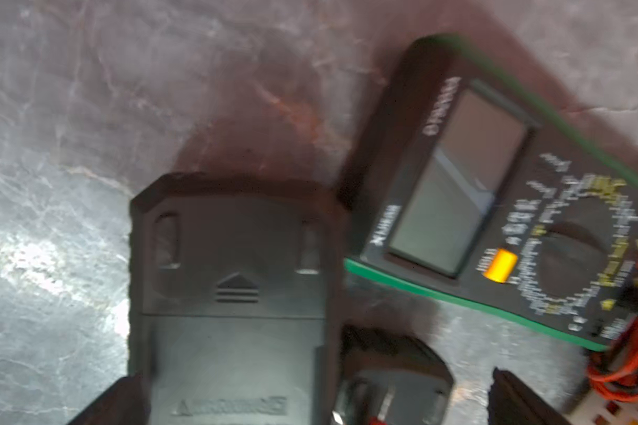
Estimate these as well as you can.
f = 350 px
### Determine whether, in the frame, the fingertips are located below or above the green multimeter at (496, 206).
The fingertips appear below the green multimeter at (496, 206) in the frame.

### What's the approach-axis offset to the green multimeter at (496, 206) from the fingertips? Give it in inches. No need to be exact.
Roughly 2in ahead of the tips.

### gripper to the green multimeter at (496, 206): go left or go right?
I'm going with right.

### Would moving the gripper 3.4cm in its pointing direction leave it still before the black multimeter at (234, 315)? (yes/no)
no

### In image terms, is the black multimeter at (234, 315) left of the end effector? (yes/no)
yes

